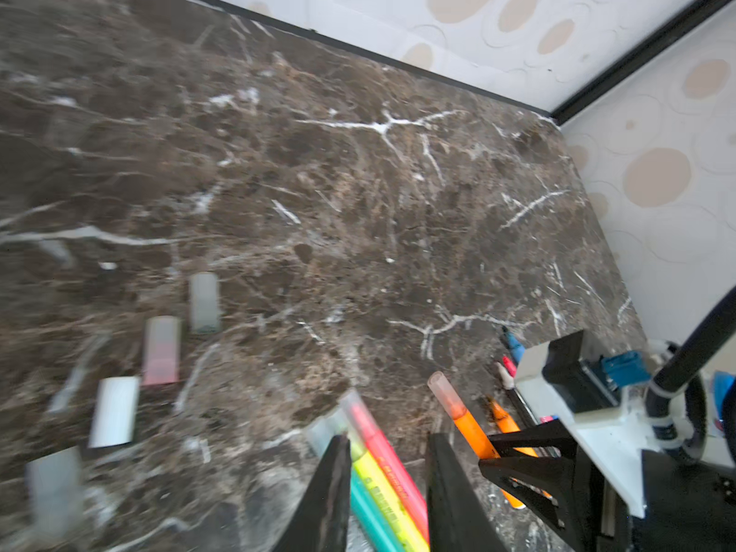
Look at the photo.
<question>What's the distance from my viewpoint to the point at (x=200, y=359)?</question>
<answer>The depth is 8.0 inches.</answer>
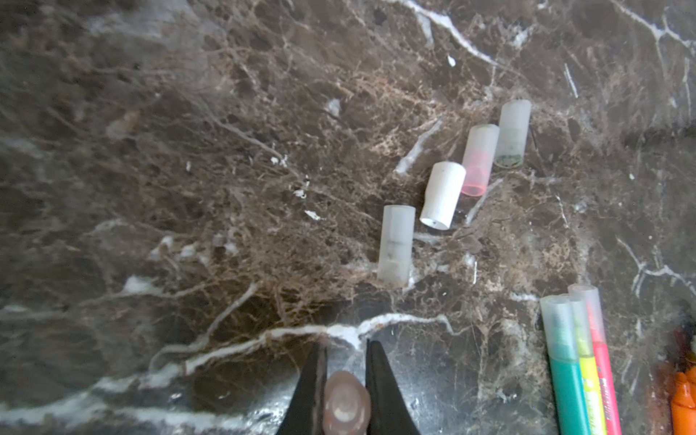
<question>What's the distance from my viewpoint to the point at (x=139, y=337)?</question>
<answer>The depth is 3.5 inches.</answer>
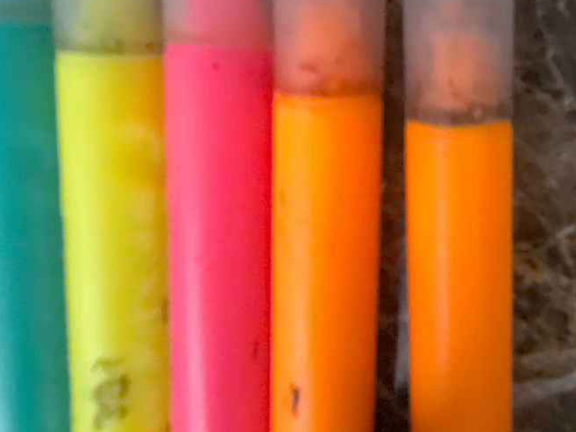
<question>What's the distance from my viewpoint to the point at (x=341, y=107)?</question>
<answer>The depth is 3.2 inches.</answer>
